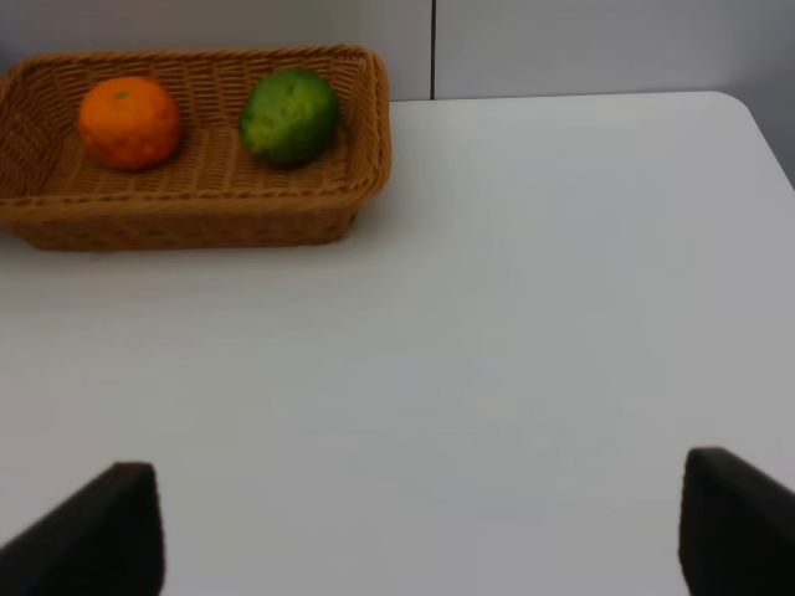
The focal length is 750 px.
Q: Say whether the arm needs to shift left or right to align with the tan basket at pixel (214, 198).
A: left
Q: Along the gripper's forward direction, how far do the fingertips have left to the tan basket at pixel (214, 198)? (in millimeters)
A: 382
